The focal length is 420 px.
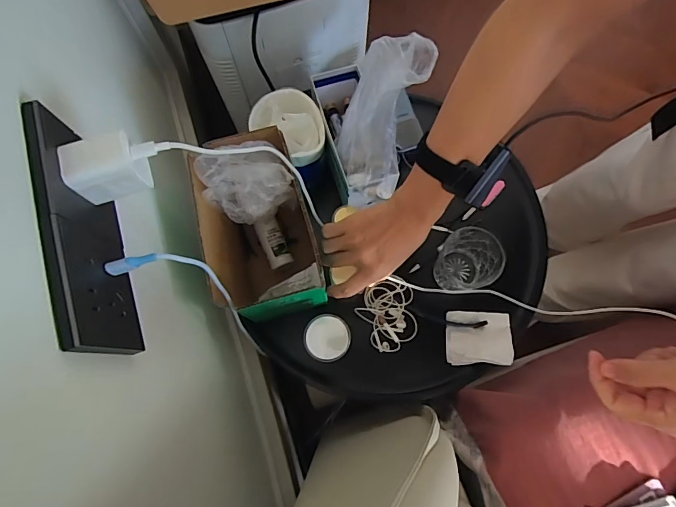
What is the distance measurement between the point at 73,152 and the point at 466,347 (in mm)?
535

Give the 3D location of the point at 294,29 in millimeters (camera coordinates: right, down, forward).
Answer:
(-68, -349, 661)

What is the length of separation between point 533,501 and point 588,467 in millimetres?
66

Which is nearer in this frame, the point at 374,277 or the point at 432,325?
the point at 374,277

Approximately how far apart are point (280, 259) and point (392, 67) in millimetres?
300

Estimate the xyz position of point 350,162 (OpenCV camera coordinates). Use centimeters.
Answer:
(1.9, -13.0, 61.1)

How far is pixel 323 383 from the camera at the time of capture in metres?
0.599

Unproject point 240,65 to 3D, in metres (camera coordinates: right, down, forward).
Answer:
(-0.159, -0.309, 0.696)

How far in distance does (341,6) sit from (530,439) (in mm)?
651

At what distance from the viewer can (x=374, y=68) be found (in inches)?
21.09

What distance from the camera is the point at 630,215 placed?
2.386 feet

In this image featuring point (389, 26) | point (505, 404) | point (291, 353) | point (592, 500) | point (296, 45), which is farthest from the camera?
point (389, 26)

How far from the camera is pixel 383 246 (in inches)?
18.90

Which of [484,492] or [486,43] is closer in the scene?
[486,43]

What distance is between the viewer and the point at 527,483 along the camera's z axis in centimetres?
44.7

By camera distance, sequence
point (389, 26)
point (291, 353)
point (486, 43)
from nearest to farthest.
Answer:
point (486, 43) < point (291, 353) < point (389, 26)

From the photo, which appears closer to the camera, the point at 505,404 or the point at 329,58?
the point at 505,404

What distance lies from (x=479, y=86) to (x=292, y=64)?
1.544ft

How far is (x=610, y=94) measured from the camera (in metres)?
1.225

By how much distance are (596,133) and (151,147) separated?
1249mm

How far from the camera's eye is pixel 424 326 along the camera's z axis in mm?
629

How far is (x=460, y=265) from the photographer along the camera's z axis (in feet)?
2.137

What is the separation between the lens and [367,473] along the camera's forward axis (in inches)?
16.30
